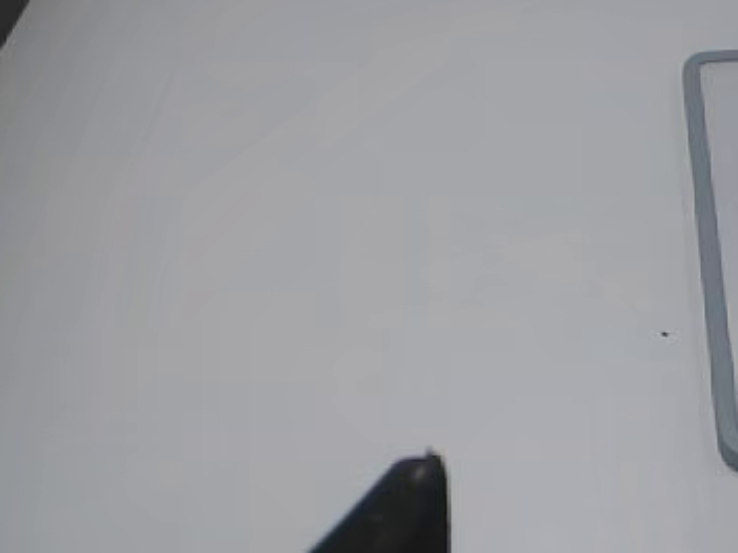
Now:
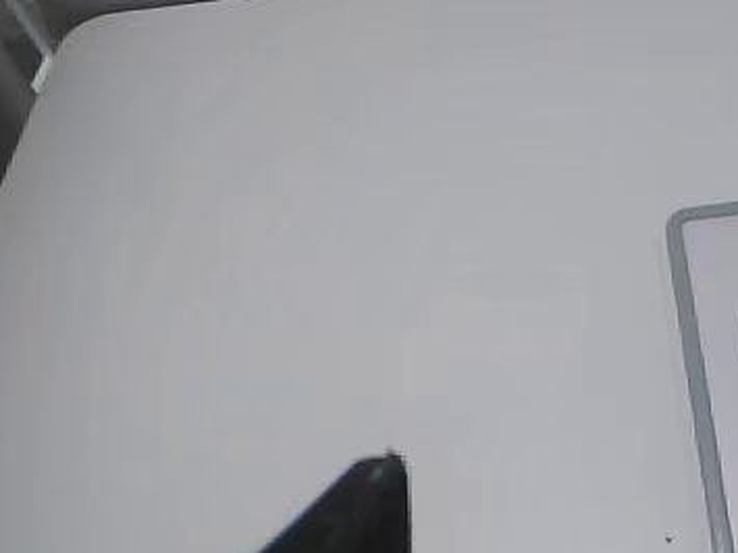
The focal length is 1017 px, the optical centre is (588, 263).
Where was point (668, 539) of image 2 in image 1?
[664, 334]
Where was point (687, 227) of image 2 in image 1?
[704, 68]
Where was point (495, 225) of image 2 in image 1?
[512, 60]
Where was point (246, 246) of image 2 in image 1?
[262, 64]
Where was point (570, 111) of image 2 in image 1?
out of view
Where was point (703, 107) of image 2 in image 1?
out of view
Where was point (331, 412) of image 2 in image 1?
[335, 210]
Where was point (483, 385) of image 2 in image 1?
[489, 195]
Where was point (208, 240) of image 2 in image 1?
[225, 57]
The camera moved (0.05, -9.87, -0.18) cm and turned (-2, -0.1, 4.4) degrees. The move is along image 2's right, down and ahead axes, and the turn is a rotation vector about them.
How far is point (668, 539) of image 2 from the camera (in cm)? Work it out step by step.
Match in image 1: (664, 334)
Lens distortion: small
With the camera's turn undone = (664, 334) rotated by (2, 0.1, -4.4) degrees = (670, 292)
Parallax in y = 292 − 539 = -247 px
Pixels from centre = 292 − 263 = 29 px
Depth = (focal length × move down − pixels from centre × move ahead) / parallax = (1017 × (-9.87) − 29 × (-0.18)) / (-247) = (-10037.79 − (-5.22)) / (-247) = -10032.57 / (-247) = 40.6 cm
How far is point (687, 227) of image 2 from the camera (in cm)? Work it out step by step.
Match in image 1: (704, 68)
Lens distortion: small
With the camera's turn undone = (704, 68) rotated by (2, 0.1, -4.4) degrees = (690, 22)
Parallax in y = 22 − 227 = -205 px
Pixels from centre = 22 − 263 = -241 px
Depth = (focal length × move down − pixels from centre × move ahead) / parallax = (1017 × (-9.87) − (-241) × (-0.18)) / (-205) = (-10037.79 − 43.38) / (-205) = -10081.17 / (-205) = 49.2 cm
